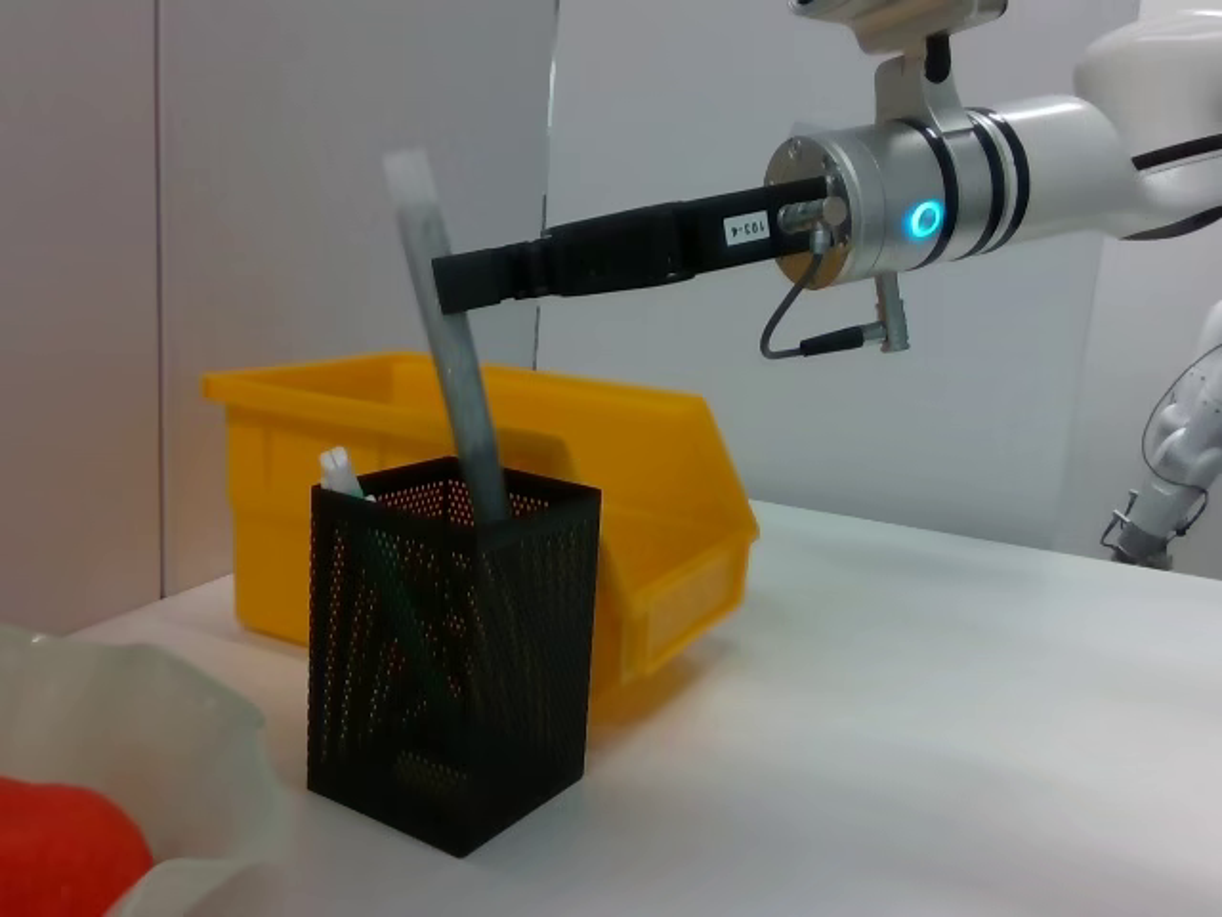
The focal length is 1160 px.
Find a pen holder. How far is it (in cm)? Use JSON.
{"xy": [451, 625], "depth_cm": 35.9}
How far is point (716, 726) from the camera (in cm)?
47.9
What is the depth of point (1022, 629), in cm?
62.1
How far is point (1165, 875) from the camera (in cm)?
39.3
